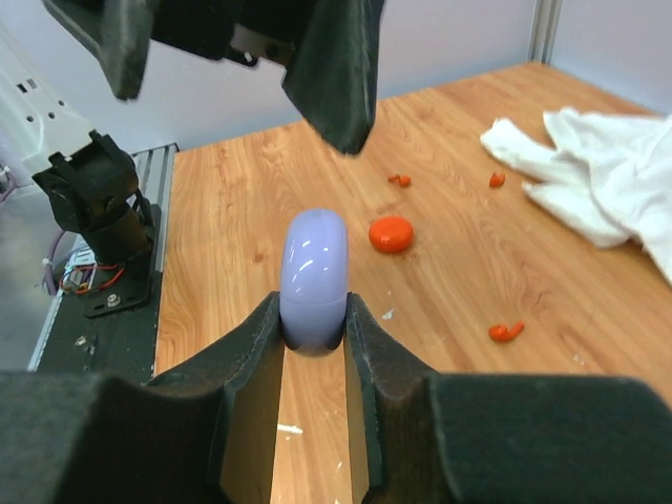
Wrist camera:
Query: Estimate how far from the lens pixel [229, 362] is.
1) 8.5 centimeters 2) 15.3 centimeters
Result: 1
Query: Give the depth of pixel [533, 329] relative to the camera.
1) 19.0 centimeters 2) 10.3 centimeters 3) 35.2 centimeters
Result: 3
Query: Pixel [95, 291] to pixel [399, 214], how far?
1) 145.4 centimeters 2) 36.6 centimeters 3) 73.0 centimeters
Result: 2
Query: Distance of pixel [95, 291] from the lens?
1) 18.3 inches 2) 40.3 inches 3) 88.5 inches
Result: 1
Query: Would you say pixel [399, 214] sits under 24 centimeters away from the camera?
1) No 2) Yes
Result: 1
